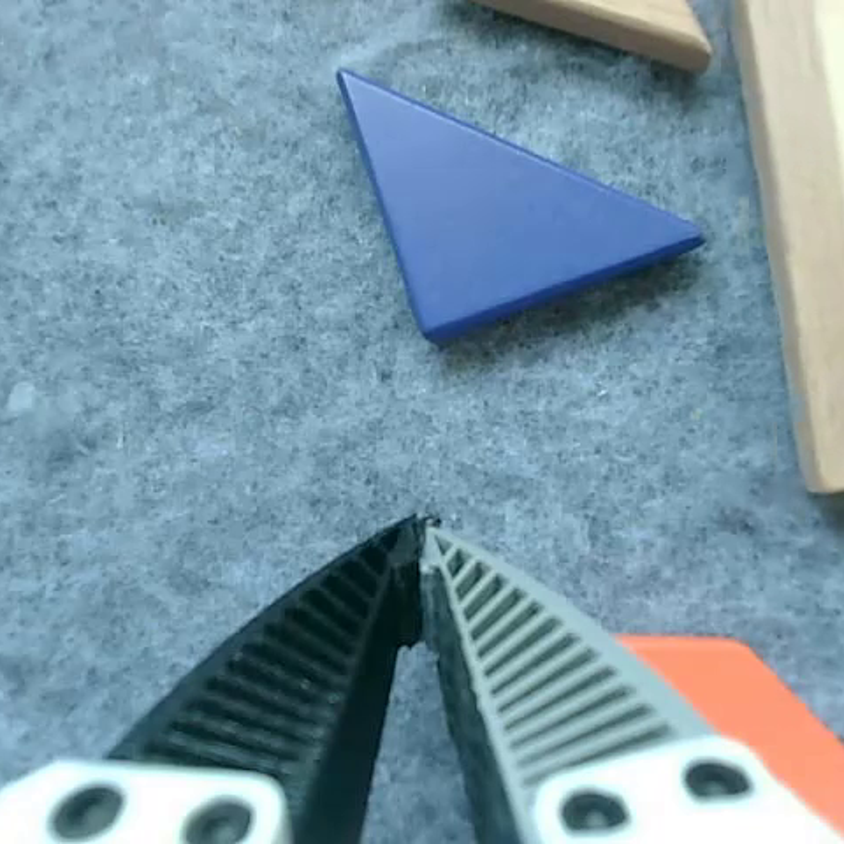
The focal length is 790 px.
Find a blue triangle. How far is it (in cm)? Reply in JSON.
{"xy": [500, 229], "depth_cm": 12.4}
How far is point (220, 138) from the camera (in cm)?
14.1
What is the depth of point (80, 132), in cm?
14.4
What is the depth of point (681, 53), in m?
0.125
